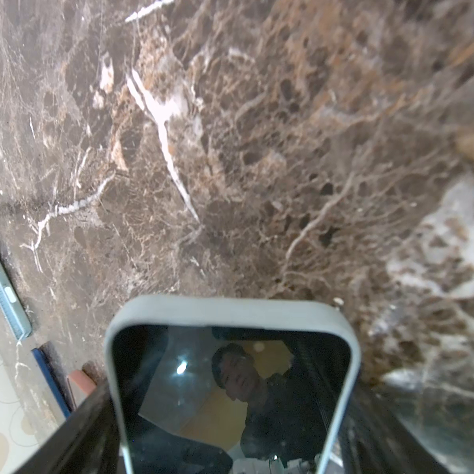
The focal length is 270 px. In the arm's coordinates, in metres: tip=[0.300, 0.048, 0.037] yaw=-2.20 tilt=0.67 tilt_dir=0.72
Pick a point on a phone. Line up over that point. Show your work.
Phone: at (276, 386)
Spot straight below the gripper: (227, 386)
Offset right in the image ≈ 0.017 m
Offset up in the image ≈ 0.010 m
Image right, in the arm's axes = (cos(yaw), sin(yaw)) = (cos(-2.20), sin(-2.20)) = (-0.589, -0.808)
Image up, in the arm's axes = (-sin(yaw), cos(yaw)) = (0.808, -0.589)
Move = offset right × image right + offset up × image up = 0.017 × (-0.589, -0.808) + 0.010 × (0.808, -0.589) = (-0.002, -0.020) m
Target = tip + move = (0.300, 0.048) + (-0.002, -0.020) = (0.298, 0.028) m
Distance to move = √((-0.002)² + (-0.020)²) = 0.02010 m
Lined up already (within 0.02 m)? 0.02010 ≥ 0.02, so no
